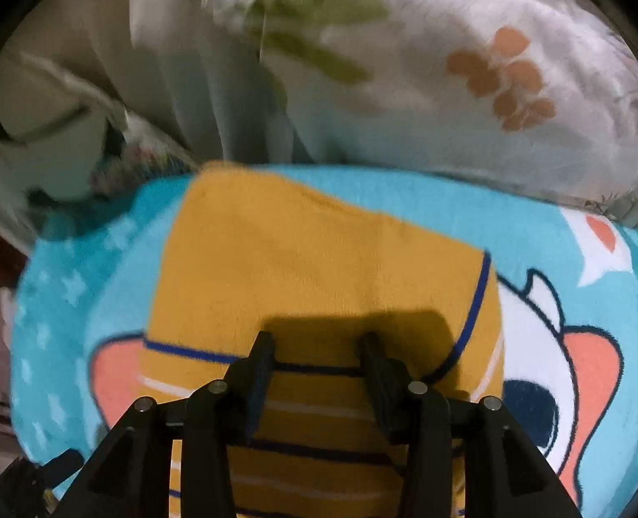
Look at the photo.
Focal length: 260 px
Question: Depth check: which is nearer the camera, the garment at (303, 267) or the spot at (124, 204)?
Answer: garment at (303, 267)

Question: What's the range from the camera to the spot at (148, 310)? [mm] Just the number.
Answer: 198

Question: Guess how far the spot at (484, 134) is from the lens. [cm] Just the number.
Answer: 15.1

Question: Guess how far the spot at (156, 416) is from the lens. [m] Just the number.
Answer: 0.058

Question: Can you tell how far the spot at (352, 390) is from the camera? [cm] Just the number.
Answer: 10.8

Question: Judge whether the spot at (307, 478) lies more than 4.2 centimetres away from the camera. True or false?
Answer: True.

